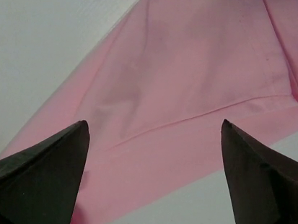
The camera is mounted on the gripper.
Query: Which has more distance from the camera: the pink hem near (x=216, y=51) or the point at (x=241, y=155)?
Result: The pink hem near (x=216, y=51)
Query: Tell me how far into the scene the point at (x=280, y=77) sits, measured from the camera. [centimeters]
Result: 20.8 centimeters
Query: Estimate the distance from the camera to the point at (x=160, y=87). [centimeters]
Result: 25.7 centimeters
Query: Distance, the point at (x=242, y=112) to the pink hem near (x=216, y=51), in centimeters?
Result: 5.9 centimeters
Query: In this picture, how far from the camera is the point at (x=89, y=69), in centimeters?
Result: 27.7 centimeters
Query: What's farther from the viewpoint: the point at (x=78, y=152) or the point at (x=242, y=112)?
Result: The point at (x=242, y=112)
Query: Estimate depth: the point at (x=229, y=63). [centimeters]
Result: 21.9 centimeters
